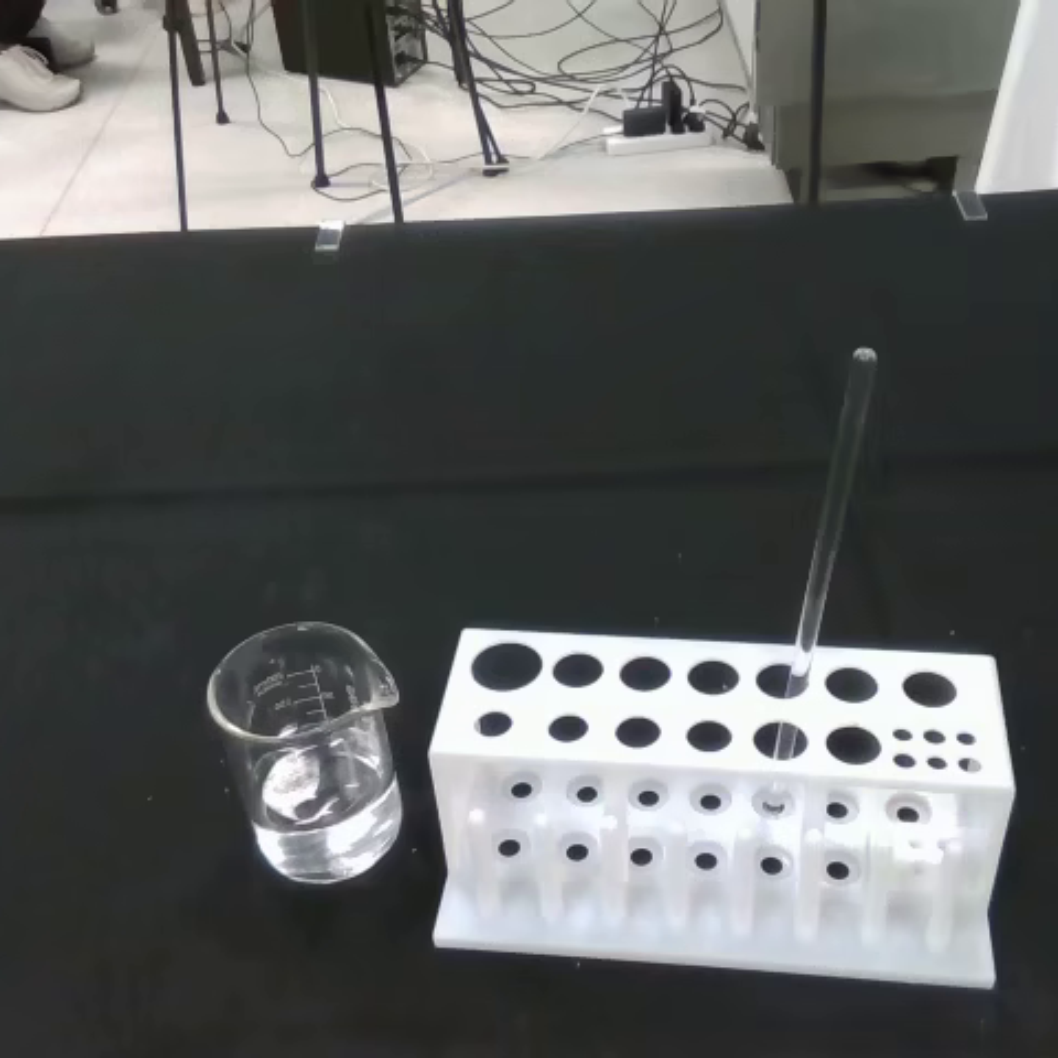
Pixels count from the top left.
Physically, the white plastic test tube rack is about two hundred twenty-six millimetres in length.
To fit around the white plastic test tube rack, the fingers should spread one hundred thirty-one millimetres.
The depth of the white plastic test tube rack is five hundred forty-nine millimetres.
